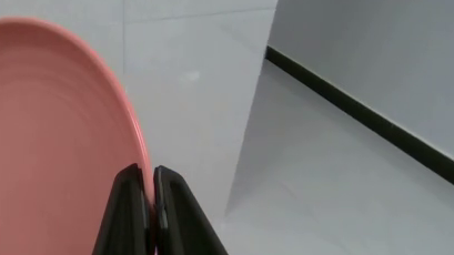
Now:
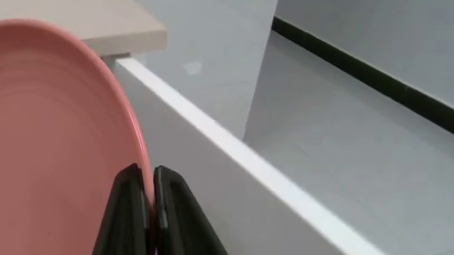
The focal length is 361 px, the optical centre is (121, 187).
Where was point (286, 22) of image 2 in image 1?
[280, 53]
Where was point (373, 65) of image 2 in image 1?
[364, 101]
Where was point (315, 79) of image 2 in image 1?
[308, 112]
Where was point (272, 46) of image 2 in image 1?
[266, 74]
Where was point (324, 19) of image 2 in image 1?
[318, 51]
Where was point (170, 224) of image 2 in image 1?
on the gripper
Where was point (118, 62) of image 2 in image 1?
hidden
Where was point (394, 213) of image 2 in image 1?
out of view
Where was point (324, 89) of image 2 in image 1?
[316, 124]
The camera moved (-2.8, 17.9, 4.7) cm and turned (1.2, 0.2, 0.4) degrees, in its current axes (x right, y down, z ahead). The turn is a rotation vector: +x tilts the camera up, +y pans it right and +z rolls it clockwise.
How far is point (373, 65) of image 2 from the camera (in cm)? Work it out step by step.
Same point in image 1: (364, 101)
Lens distortion: too large to triangulate
Estimated depth ≈ 159.2 cm
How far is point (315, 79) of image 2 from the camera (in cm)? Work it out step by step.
Same point in image 1: (308, 112)
Lens distortion: small
Without the rotation = (308, 112) rotated by (-1.2, -0.2, -0.4) degrees = (305, 119)
Parallax in y = 119 - 79 = 40 px
Pixels from centre = 119 - 187 = -68 px
Depth = (focal length * move down - pixels from centre * move ahead) / parallax = (361 * 17.9 - (-68) * 4.7) / 40 = (6461.9 - (-319.6)) / 40 = 6781.5 / 40 = 169.5 cm
